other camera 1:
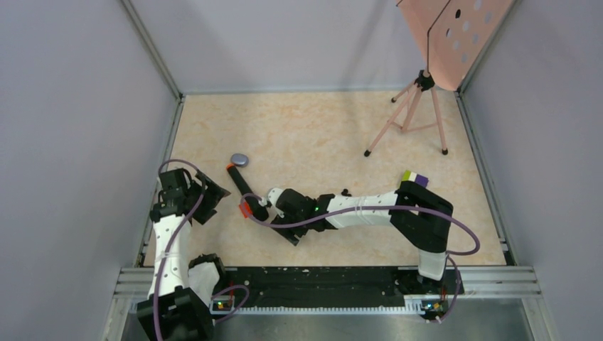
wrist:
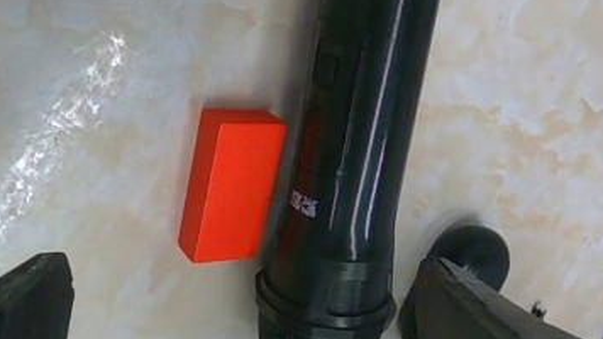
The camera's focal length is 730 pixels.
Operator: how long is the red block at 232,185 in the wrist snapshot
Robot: 5.3 centimetres
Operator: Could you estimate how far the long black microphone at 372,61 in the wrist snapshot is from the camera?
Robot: 21.8 centimetres
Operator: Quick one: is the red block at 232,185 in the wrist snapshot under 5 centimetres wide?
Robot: Yes
